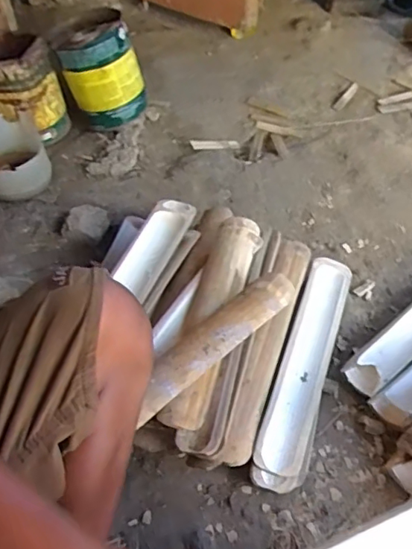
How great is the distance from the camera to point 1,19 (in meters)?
1.27

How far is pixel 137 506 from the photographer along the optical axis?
0.69 m

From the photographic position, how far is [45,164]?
1.11 m

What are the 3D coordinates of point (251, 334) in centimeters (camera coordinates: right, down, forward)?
(6.7, 9.0, 76.5)

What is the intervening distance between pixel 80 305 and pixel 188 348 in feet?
1.03

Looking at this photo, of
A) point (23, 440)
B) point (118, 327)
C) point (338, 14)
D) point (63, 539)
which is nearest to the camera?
point (63, 539)

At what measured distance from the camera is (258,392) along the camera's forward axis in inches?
29.01

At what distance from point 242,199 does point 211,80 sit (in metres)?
0.48

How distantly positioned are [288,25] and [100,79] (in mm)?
736

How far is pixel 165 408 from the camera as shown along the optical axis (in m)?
0.69

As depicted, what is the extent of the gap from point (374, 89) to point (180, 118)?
505 mm

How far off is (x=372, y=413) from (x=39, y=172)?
2.683 ft

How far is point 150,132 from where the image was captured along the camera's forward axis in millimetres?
1307

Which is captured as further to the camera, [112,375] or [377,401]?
[377,401]

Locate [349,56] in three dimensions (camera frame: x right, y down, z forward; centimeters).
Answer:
(38.3, -57.7, 146.3)

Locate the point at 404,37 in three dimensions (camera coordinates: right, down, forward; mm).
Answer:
(555, -657, 1537)

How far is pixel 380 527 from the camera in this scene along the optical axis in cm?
39.2

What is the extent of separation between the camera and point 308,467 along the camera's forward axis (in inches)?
28.05

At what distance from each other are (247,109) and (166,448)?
924 millimetres

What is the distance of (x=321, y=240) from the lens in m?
1.03

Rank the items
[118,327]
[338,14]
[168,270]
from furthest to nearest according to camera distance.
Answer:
[338,14] → [168,270] → [118,327]

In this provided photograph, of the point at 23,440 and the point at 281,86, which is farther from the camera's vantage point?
the point at 281,86

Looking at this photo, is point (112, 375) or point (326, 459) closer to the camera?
point (112, 375)
